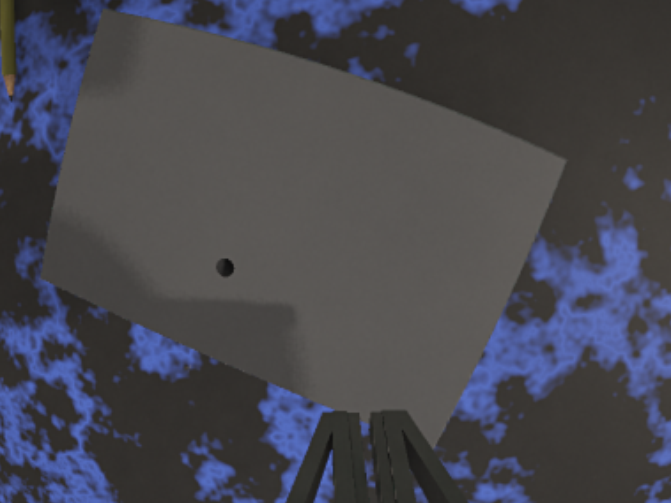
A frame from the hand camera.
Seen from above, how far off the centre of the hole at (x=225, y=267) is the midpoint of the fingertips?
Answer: 4.5 cm.
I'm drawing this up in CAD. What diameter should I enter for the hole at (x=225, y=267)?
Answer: 0.5 cm.
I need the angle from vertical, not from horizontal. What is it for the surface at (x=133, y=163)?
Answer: 90°.
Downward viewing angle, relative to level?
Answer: 76°.
